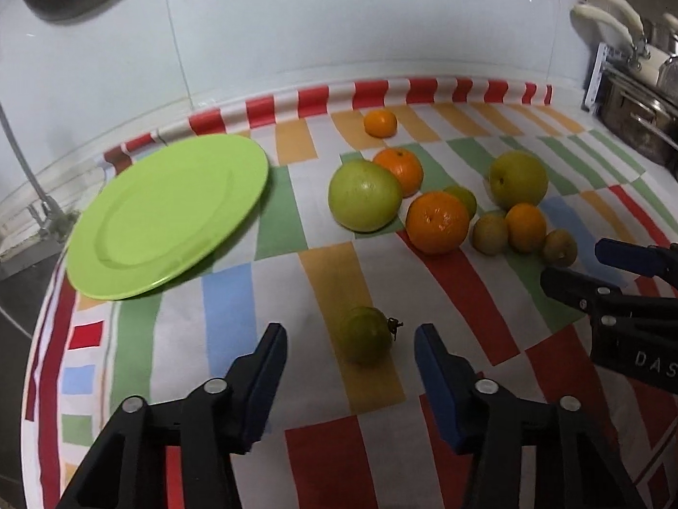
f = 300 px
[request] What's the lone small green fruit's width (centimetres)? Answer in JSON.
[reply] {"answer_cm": 2.7}
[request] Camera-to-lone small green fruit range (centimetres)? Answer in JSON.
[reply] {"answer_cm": 13.4}
